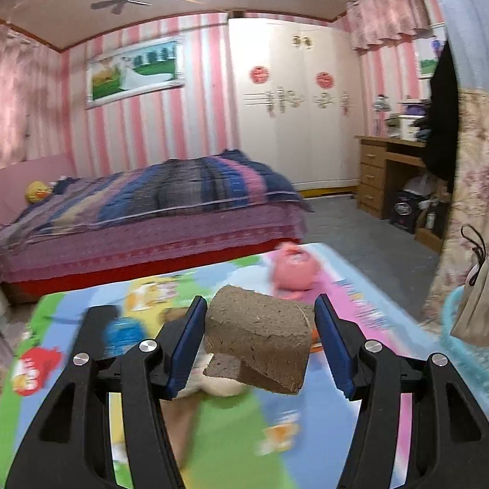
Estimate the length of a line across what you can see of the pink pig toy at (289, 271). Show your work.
Actual size ≈ 7.6 cm
Endpoints: (273, 265), (315, 281)
Apparent size = √((315 - 273)² + (281 - 265)²) = 45 px
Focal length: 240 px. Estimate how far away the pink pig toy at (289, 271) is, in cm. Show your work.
Distance from the camera = focal length × actual size / apparent size = 240 × 7.6 / 45 = 40.5 cm
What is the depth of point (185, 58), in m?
2.214
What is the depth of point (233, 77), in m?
1.996
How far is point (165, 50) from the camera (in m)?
2.087
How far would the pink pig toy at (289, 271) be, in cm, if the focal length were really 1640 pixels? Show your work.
Distance from the camera = focal length × actual size / apparent size = 1640 × 7.6 / 45 = 277.0 cm
